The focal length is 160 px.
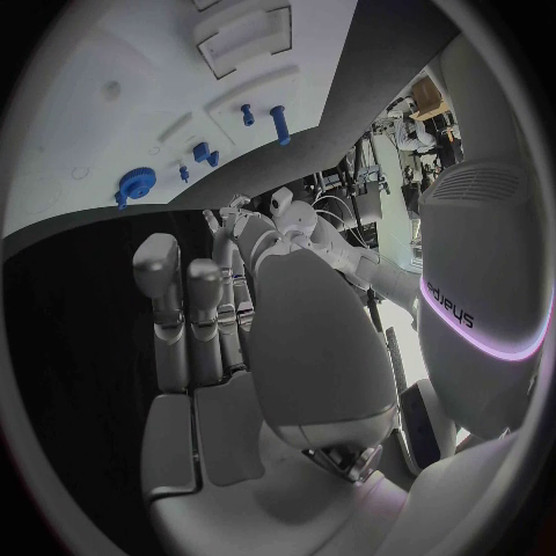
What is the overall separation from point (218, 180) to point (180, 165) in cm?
17.1

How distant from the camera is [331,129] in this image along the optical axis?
28.1 cm

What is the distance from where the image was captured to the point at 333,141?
0.354 meters

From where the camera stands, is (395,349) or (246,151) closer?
(246,151)

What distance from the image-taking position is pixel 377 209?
1371mm

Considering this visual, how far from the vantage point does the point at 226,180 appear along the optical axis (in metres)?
0.386

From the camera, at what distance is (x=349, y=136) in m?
0.330

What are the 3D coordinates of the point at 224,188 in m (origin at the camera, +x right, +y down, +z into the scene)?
(-0.158, -0.222, 0.438)

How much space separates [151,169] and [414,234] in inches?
165.49

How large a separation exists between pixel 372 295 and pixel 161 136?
87.5 centimetres

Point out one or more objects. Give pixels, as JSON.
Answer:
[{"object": "gear", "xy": [133, 184]}]

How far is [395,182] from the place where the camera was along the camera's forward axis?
247.9 cm

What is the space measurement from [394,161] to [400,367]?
353.2 centimetres

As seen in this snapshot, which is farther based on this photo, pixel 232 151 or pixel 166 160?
pixel 232 151

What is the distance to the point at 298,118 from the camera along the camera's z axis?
0.208 metres

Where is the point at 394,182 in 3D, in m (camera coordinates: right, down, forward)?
(2.524, -1.614, 2.489)

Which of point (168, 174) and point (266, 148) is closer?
point (168, 174)

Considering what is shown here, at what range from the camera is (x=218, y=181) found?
370 mm
